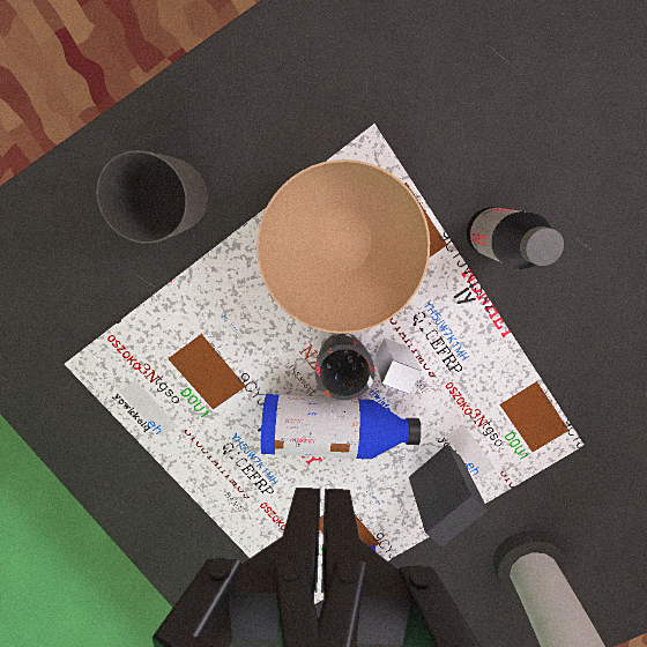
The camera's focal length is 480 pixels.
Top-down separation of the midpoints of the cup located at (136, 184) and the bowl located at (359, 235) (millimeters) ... 180
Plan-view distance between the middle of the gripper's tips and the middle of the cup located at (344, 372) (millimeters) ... 104
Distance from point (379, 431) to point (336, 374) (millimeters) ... 77
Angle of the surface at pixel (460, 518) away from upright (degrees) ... 90
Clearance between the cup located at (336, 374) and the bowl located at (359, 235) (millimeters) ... 19
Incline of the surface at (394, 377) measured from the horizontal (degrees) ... 1
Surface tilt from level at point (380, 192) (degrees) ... 56
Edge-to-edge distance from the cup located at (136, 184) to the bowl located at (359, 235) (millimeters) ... 63
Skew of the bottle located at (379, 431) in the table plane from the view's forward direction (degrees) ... 85
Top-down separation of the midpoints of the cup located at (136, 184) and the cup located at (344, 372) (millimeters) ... 248
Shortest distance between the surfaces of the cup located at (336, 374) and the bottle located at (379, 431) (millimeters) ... 16
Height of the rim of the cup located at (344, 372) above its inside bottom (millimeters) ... 56
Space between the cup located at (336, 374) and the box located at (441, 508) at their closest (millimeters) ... 144
